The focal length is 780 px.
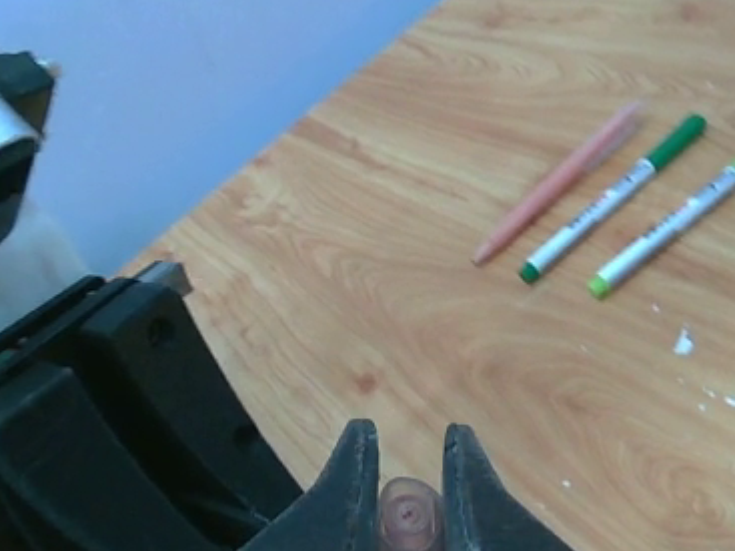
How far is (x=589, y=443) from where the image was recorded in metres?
0.336

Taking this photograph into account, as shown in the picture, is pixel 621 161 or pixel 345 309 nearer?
pixel 621 161

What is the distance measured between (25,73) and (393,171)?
0.443 m

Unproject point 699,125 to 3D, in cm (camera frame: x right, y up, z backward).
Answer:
(19.1, 8.6, -44.2)

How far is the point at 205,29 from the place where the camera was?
2.417 ft

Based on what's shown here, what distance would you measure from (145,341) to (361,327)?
0.308 meters

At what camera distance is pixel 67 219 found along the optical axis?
73.5 cm

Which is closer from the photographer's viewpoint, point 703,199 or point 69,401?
point 69,401

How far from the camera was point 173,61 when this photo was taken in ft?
2.407

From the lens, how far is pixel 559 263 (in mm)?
429

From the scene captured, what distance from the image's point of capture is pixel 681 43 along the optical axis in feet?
1.720

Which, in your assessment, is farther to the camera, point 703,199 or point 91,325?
point 703,199

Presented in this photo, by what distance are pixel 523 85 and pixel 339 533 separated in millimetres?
540

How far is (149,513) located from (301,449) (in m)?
0.269

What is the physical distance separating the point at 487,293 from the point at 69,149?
17.59 inches

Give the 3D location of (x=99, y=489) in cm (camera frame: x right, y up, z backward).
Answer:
(-5.4, -4.3, -15.8)

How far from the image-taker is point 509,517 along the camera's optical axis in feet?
0.311

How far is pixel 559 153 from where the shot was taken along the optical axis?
504 mm

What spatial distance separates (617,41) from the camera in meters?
0.565

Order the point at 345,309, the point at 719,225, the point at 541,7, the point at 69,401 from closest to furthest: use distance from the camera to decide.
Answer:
1. the point at 69,401
2. the point at 719,225
3. the point at 345,309
4. the point at 541,7

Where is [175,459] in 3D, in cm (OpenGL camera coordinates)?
(-4.4, -4.2, -17.8)

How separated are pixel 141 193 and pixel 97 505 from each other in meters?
0.634

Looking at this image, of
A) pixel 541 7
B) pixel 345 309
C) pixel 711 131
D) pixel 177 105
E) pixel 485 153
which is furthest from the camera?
pixel 177 105
